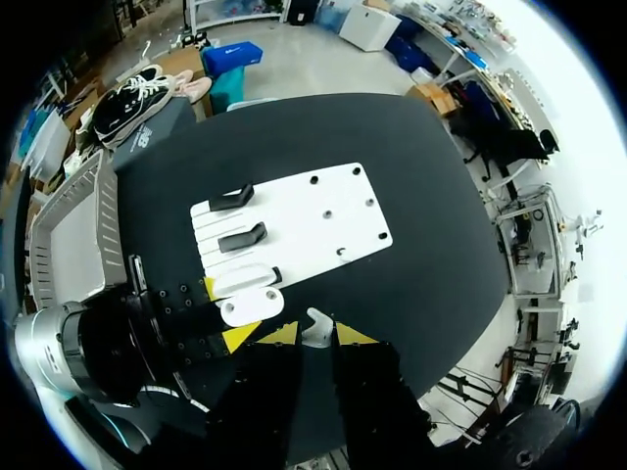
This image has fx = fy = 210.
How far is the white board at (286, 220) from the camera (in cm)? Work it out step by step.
Real size ≈ 15.8 cm
Edges: (274, 180), (305, 278)
Size in the image = √((305 − 274)² + (278 − 180)²) = 103 px
Depth = focal length × real size ÷ size in the image = 210 × 15.8 ÷ 103 = 32.2 cm
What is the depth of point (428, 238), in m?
0.37
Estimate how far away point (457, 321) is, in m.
0.37
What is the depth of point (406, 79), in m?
1.64
